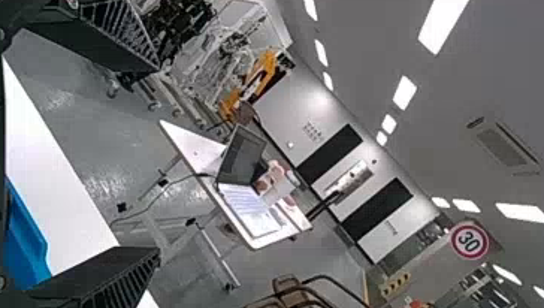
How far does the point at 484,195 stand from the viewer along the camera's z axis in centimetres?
537.6

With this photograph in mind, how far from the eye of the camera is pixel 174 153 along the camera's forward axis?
10.685ft

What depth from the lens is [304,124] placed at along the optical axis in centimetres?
791.5

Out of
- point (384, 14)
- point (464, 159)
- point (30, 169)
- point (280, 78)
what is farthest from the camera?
point (280, 78)

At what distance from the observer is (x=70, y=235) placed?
40.9cm

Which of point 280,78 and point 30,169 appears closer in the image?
point 30,169

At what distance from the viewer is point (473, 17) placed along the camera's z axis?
2692mm

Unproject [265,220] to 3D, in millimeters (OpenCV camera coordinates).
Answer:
(-27, 271, 1321)

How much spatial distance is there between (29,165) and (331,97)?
7.784 meters

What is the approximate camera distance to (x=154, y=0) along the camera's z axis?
141.74 inches

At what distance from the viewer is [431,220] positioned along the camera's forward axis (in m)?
8.215

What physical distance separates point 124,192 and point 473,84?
3481 mm

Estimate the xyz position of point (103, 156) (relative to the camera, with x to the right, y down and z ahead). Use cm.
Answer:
(-114.7, 1.5, 222.3)

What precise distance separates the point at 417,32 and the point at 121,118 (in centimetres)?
321.5

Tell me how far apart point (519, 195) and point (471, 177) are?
1.016 meters

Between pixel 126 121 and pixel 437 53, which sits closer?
pixel 126 121

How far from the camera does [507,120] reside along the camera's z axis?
3.308 meters

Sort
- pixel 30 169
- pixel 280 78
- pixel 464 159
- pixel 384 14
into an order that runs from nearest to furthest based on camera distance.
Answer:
pixel 30 169 → pixel 384 14 → pixel 464 159 → pixel 280 78

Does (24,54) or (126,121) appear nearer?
(24,54)

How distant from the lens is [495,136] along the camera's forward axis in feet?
11.959

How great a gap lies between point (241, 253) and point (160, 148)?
4.041 ft

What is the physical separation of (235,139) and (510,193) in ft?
16.067

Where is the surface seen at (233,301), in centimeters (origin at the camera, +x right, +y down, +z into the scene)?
(-25.3, 97.9, 214.6)
